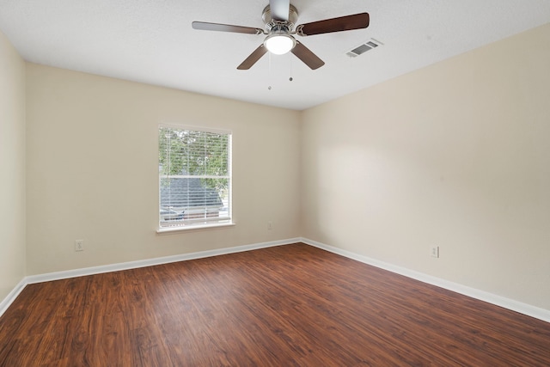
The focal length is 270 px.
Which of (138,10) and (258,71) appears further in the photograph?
(258,71)

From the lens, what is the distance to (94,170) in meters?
3.46

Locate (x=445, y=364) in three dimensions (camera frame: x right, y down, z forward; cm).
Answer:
(111, 118, 177)

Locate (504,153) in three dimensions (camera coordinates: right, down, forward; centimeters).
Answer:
(220, -29, 261)

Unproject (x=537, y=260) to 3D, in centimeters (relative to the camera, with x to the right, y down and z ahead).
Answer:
(234, 69, 241)

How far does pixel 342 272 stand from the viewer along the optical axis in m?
3.57

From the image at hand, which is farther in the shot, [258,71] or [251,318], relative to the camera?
[258,71]

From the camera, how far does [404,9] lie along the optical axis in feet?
7.10

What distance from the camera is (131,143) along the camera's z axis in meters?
3.70

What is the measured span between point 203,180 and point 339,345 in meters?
3.09

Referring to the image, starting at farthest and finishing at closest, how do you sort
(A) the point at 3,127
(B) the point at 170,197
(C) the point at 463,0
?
1. (B) the point at 170,197
2. (A) the point at 3,127
3. (C) the point at 463,0

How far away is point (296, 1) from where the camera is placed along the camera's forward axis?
2061mm

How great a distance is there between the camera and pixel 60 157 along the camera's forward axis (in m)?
3.28

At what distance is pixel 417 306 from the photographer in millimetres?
2604

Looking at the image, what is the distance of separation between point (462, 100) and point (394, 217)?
62.0 inches

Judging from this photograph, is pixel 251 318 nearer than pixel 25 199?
Yes

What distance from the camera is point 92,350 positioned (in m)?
1.92

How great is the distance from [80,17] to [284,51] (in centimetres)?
174

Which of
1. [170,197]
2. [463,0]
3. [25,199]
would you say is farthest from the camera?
[170,197]

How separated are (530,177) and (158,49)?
148 inches

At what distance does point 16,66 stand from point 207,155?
2.35m

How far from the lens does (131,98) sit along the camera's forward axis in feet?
12.1

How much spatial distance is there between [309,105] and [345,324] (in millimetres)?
3682
